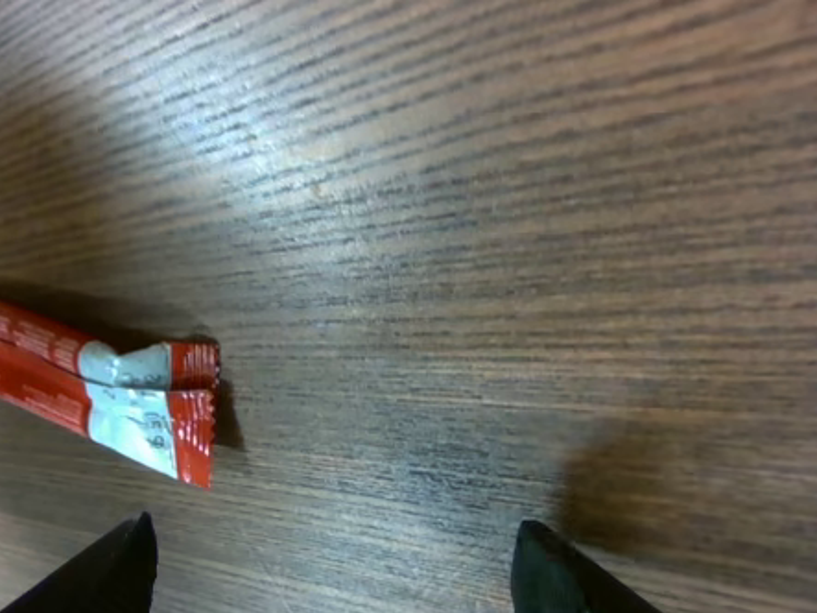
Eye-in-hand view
Query: To get the long red snack packet near (174,366) more centred, should the arm rotate the camera a bit left?
Result: Yes.
Query: To move the long red snack packet near (174,366) toward the frame edge it is already nearest, should the wrist yaw right or left?
Result: Right.
